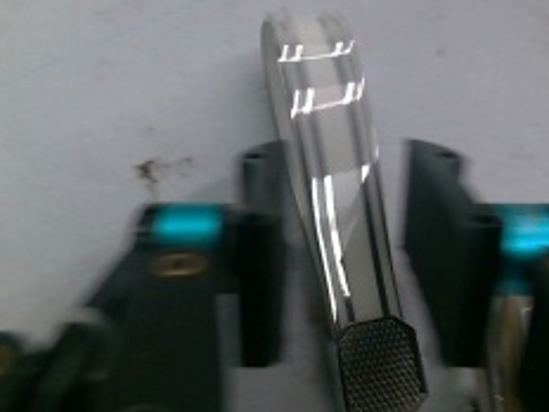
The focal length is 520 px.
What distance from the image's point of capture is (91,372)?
64mm

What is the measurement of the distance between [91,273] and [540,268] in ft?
0.283

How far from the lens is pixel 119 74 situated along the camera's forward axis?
0.131 meters

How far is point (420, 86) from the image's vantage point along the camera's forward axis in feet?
0.446

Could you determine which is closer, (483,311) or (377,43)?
(483,311)

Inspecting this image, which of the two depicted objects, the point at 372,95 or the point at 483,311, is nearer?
the point at 483,311

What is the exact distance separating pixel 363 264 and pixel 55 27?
0.337 feet

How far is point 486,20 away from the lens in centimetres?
14.8

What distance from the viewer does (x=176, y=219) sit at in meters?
0.079

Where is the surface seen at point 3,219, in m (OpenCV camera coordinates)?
(-0.059, 0.003, 0.115)

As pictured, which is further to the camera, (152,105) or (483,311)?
(152,105)

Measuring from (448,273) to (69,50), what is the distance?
0.356ft

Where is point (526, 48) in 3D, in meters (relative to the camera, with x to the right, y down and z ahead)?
(0.074, -0.046, 0.144)

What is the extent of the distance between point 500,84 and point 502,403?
3.59 inches

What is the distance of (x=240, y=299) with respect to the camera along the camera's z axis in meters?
0.079

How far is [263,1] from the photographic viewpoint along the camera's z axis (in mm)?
144

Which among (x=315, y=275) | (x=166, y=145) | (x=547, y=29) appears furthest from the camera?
(x=547, y=29)

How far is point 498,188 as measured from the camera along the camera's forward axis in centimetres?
12.5

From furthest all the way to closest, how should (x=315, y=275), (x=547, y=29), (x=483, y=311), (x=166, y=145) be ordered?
(x=547, y=29) → (x=166, y=145) → (x=315, y=275) → (x=483, y=311)

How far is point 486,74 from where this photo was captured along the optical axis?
139 millimetres

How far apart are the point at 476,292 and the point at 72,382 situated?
5.6 cm

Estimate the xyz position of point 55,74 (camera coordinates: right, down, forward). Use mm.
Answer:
(-55, -33, 130)
